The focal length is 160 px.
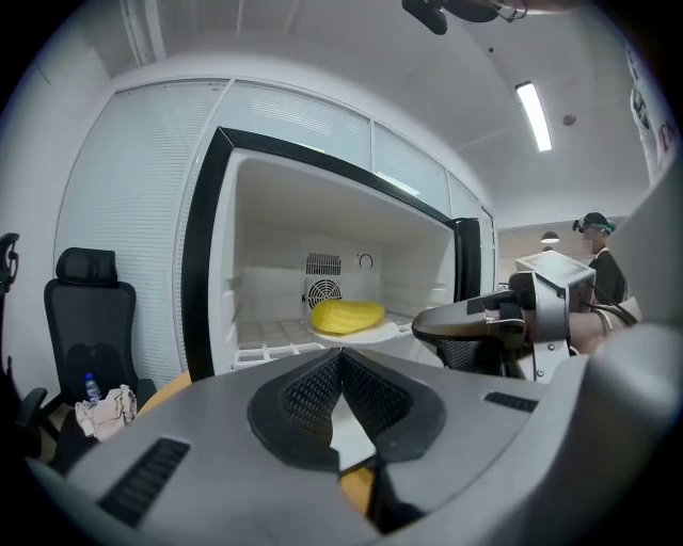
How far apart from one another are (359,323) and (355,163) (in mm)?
1048

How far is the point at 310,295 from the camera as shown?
0.337m

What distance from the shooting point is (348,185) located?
0.493 ft

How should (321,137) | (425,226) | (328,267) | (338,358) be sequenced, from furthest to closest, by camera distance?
(321,137)
(328,267)
(425,226)
(338,358)

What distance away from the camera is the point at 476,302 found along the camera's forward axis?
0.120 meters

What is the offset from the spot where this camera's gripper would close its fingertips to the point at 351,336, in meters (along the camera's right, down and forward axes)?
(0.007, 0.039, 0.105)

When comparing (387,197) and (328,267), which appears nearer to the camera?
(387,197)

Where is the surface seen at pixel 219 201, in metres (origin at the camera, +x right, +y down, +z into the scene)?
(-0.088, -0.051, 0.095)

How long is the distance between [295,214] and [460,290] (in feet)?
1.058

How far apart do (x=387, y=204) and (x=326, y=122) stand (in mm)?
1127

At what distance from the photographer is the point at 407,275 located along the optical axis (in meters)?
0.360

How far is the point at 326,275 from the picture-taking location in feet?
1.172

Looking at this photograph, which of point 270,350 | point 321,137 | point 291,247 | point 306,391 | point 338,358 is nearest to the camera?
point 306,391

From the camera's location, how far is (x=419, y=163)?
1253mm

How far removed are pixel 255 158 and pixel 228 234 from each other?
0.215 feet

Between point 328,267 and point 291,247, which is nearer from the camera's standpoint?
point 291,247

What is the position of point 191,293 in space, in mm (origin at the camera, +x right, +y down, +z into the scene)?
(-103, 16, 86)

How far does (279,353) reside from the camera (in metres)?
0.165

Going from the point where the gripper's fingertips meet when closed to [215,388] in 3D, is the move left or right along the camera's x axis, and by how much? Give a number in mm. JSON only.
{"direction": "left", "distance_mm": 63}

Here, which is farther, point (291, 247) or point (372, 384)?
point (291, 247)

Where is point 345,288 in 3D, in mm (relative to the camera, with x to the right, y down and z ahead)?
(10, 42, 383)

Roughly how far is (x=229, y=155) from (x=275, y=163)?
38mm

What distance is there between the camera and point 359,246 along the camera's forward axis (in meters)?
0.402

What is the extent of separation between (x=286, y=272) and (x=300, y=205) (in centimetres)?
16.1

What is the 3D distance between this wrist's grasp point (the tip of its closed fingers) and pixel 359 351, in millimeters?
11

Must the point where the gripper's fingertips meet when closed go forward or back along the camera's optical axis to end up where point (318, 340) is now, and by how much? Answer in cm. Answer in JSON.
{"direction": "forward", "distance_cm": 9.9}

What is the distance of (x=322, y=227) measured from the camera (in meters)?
0.286
